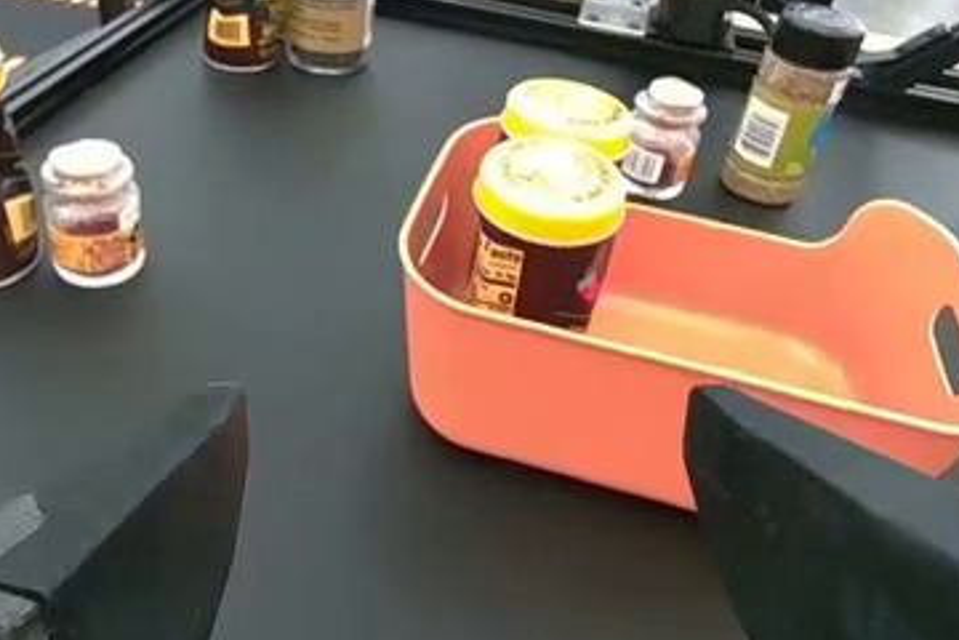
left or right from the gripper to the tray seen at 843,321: Right
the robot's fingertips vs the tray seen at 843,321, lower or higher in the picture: Lower
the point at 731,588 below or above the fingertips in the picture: Below
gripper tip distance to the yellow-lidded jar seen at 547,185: 182 mm
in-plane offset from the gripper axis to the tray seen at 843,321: Right by 189 mm / down by 87 mm
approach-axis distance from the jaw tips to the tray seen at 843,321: 252 mm
